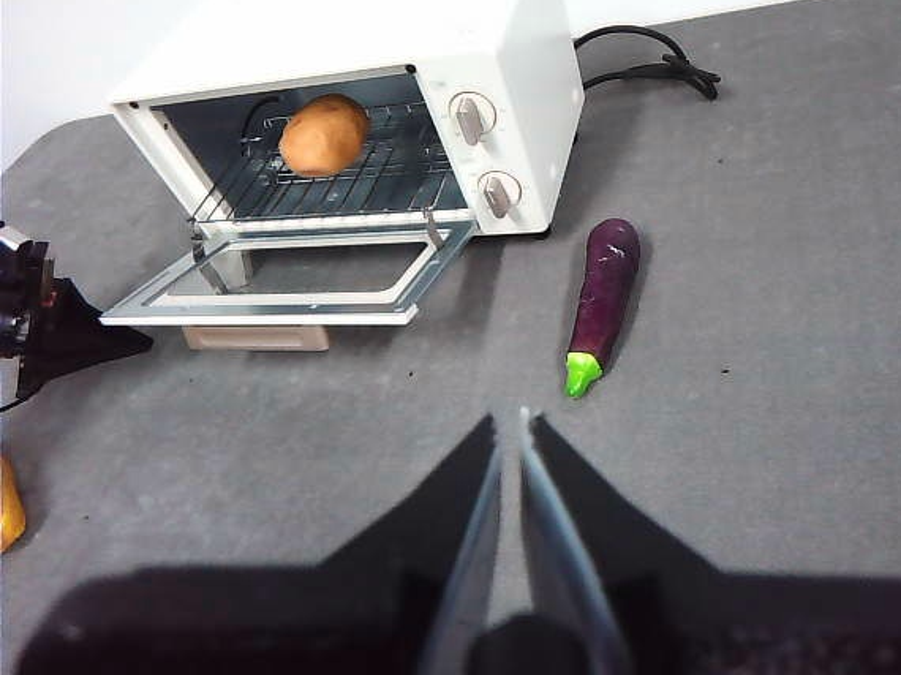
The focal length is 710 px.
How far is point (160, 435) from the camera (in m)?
0.60
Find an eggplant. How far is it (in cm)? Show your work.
Location: (612, 241)
Edge pixels: (579, 305), (624, 313)
Apparent span = √((624 - 579)² + (313 - 305)²) = 46 px
Actual span ≈ 3.6 cm
Distance = focal length × actual span / apparent span = 710 × 3.6 / 46 = 55.6 cm
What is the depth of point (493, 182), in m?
0.58
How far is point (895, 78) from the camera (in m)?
0.68
